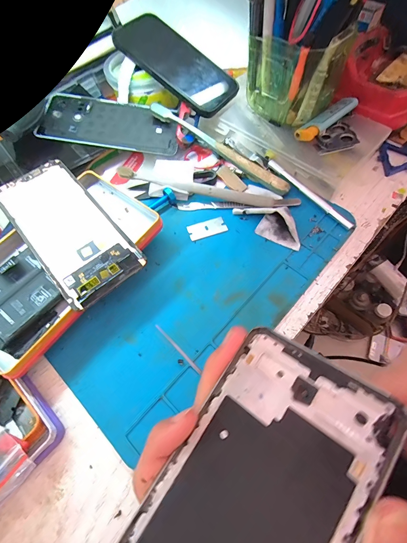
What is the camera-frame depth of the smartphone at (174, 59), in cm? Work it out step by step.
Edges: (126, 23), (226, 104)
True size across the line of sight ≈ 15.1 cm
Size in pixels = √((226 - 126)² + (104 - 23)²) = 129 px
Focal length ≈ 280 px
Depth = focal length · true size / size in pixels = 280 · 15.1 / 129 = 32.8 cm
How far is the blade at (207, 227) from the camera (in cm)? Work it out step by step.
Edges: (188, 234), (225, 223)
True size across the line of sight ≈ 3.9 cm
Size in pixels = √((225 - 188)² + (234 - 223)²) = 39 px
Depth = focal length · true size / size in pixels = 280 · 3.9 / 39 = 28.0 cm
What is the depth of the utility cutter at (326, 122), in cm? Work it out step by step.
Edges: (297, 139), (356, 98)
True size across the line of sight ≈ 7.8 cm
Size in pixels = √((356 - 297)² + (139 - 98)²) = 72 px
Depth = focal length · true size / size in pixels = 280 · 7.8 / 72 = 30.3 cm
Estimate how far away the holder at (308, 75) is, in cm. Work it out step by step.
Edges: (249, 39), (355, 39)
True size across the line of sight ≈ 11.3 cm
Size in pixels = 355 - 249 = 106 px
Depth = focal length · true size / size in pixels = 280 · 11.3 / 106 = 29.8 cm
